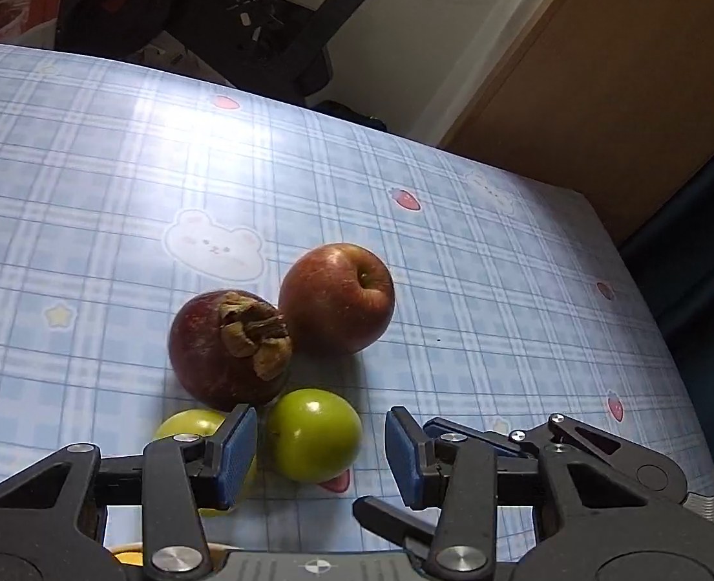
1. How much deeper does the spot at pixel 572,407 sit in the image than the spot at pixel 166,255 (inches)?
Behind the spot at pixel 166,255, at a greater camera distance, sits the spot at pixel 572,407, by 3.6 in.
2. Give me the range from the camera to the spot at pixel 463,214. Give it in inches.
The spot at pixel 463,214 sits 17.6 in from the camera.
3. Is the spot at pixel 145,283 less than 4 in away from where the picture was taken? Answer yes or no.
No.
4. Is the spot at pixel 513,217 nearer to the point the photo was taken from than the spot at pixel 170,90? Answer yes or no.
No.
5. If you measured straight from the spot at pixel 572,407 to the spot at pixel 699,456 with a ruler, what would you get (inches)?
The real-world distance between the spot at pixel 572,407 and the spot at pixel 699,456 is approximately 9.8 in.
6. Please report the distance between the lens and the spot at pixel 699,456. Give it in inches.
The z-distance from the camera to the spot at pixel 699,456 is 17.0 in.
